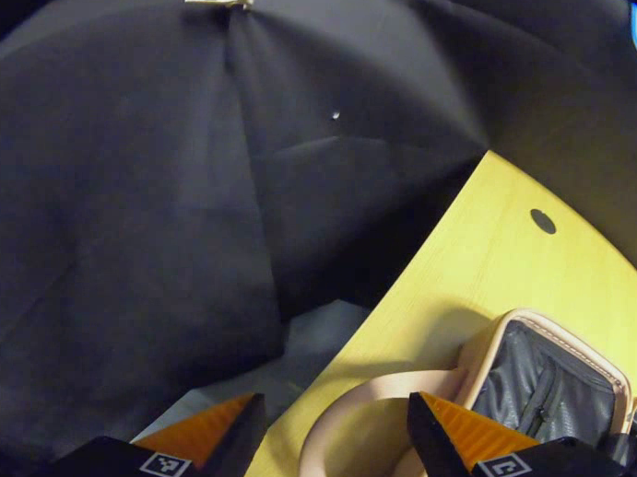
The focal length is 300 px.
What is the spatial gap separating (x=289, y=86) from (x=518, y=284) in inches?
16.23

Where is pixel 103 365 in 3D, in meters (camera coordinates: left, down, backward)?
(0.345, 0.207, -0.333)

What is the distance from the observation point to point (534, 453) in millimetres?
48

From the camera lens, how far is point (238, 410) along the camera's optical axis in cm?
10.8

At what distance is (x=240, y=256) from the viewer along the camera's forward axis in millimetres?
431

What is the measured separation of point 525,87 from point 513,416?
0.481 metres

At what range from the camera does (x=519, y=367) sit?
0.551ft

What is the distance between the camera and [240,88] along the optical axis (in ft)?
1.078

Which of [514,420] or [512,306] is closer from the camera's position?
[514,420]

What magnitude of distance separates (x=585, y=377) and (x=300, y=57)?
0.528 metres

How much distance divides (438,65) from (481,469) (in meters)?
0.517

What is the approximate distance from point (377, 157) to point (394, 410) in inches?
17.84

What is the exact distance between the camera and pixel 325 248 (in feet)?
1.828

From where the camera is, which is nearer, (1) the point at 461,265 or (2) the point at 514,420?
(2) the point at 514,420

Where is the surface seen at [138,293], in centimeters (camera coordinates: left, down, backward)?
(24.0, 7.4, -33.8)

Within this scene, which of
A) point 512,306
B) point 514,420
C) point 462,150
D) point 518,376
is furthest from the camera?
point 462,150

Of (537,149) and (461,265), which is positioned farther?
(537,149)

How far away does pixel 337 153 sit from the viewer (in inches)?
18.49

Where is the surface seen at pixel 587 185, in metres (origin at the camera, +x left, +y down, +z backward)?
(-0.463, -0.126, -0.353)

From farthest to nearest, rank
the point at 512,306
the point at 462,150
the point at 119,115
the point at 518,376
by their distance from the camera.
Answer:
1. the point at 462,150
2. the point at 512,306
3. the point at 119,115
4. the point at 518,376

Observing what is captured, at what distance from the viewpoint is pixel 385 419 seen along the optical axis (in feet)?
0.558

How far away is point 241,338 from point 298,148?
1.235 ft

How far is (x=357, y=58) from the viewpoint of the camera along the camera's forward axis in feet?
1.145
